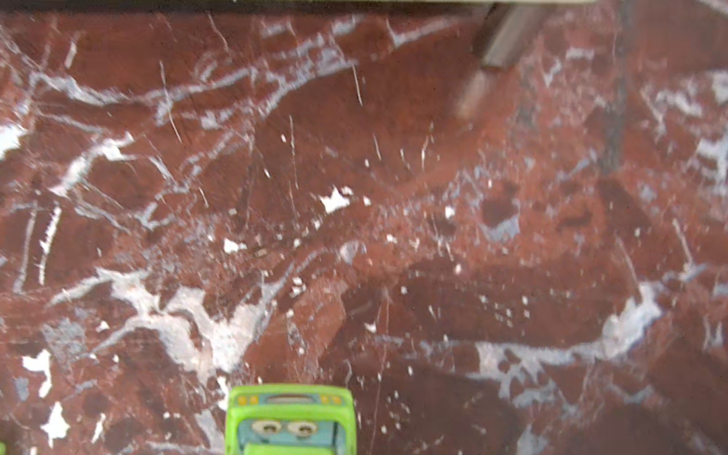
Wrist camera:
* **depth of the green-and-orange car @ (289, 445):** 87 mm
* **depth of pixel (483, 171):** 226 mm
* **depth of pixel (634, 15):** 273 mm
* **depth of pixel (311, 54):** 231 mm
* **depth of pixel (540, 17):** 221 mm
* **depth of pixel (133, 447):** 160 mm
